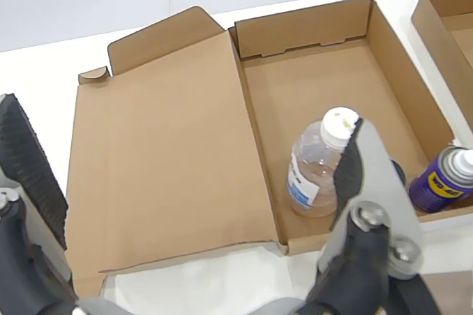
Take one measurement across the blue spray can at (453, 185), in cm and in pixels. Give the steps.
Physical size ~ 4.5 cm
Opposite edges: (431, 163), (466, 198)
Size in the image = sqrt((466 - 431)**2 + (198 - 163)**2) = 49 px
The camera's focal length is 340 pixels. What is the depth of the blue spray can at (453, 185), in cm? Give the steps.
Depth = focal length * physical size / size in the image = 340 * 4.5 / 49 = 31.2 cm
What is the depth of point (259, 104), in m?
0.50
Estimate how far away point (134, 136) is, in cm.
47.5
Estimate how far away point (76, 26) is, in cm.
191.9
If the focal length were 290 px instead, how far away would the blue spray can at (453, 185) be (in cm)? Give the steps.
Depth = focal length * physical size / size in the image = 290 * 4.5 / 49 = 26.6 cm
